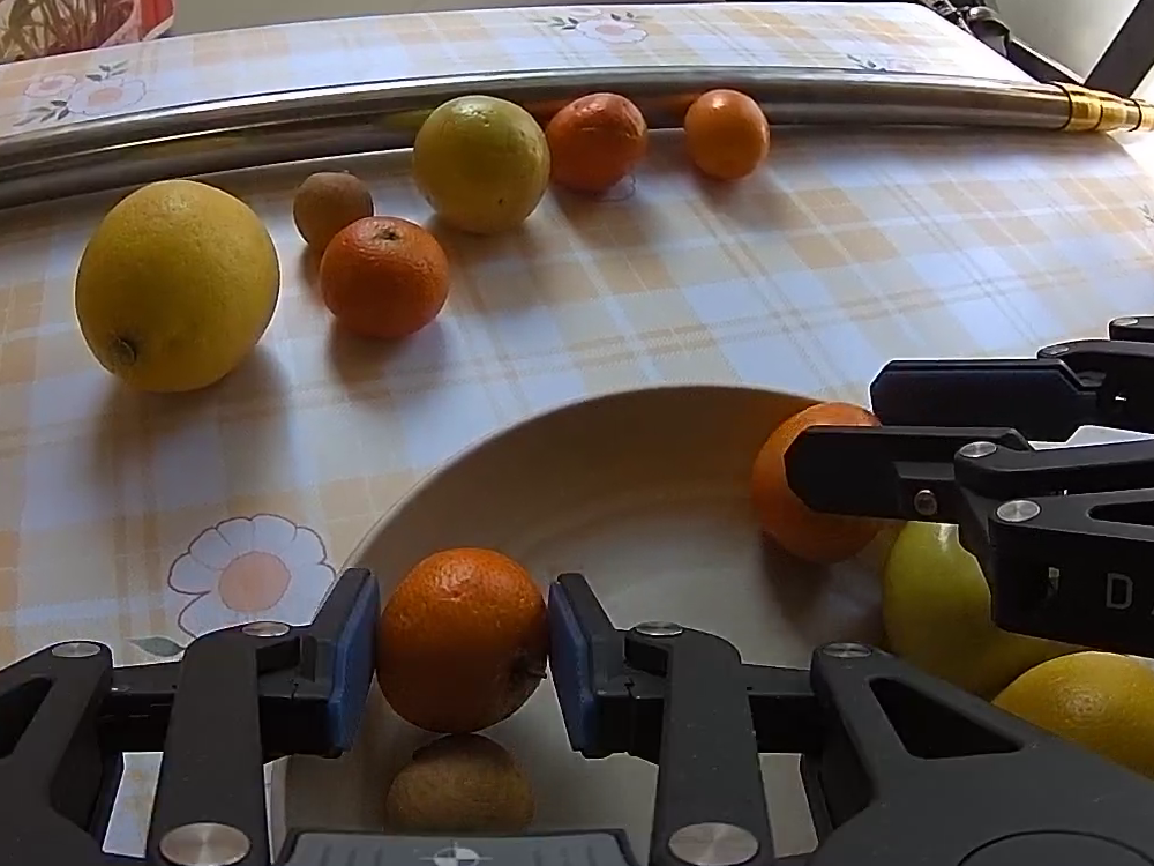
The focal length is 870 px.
> The yellow fruit @ x=1094, y=723 sits toward which compass direction, east or west, if this photo was taken with the camera level and looking south?
west
> Moving straight from the camera at a steady speed, which of the small orange @ x=463, y=639 or the brown kiwi-like fruit @ x=335, y=208 would be reached sooner?
the small orange
> If rows were numbered upward starting from the bottom edge, which of the tangerine @ x=383, y=278 or the yellow fruit @ x=1094, y=723 would be in a higher-numbered row?
the tangerine
> To guide a person at the camera from the yellow fruit @ x=1094, y=723 to the brown kiwi-like fruit @ x=335, y=208, do I say go right or left?
left
